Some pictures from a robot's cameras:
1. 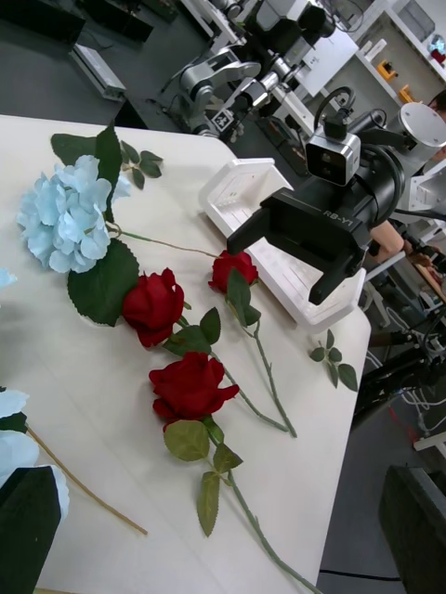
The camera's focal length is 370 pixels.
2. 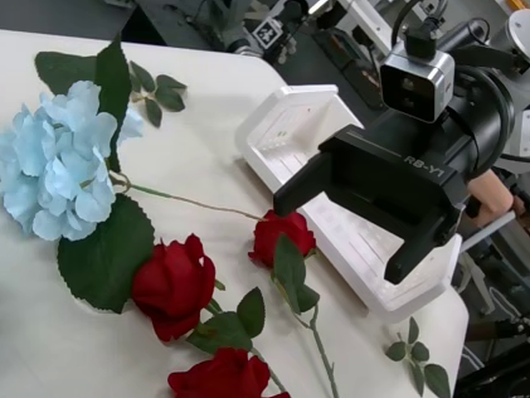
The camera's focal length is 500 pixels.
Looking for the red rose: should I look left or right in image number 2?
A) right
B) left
B
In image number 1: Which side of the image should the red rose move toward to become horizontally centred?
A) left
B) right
B
